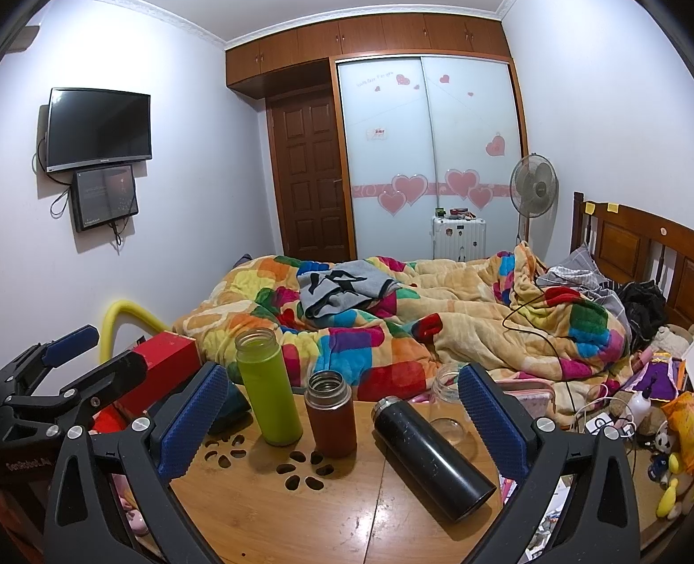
Q: What is the distance between the camera and point (x=322, y=171)? Reply in plain English.
A: I'd say 2.66 meters.
Q: Are the camera and point (x=379, y=80) separated by more than 3 meters? Write 1 for yes and 0 for no.
A: 0
Q: how far apart point (x=185, y=301) and point (x=552, y=167)
Reply in plain English.
A: That's roughly 2.58 meters.
Q: Depth of point (x=185, y=301) from the viewer? Reply in plain English.
A: Point (x=185, y=301) sits about 1.61 meters away.
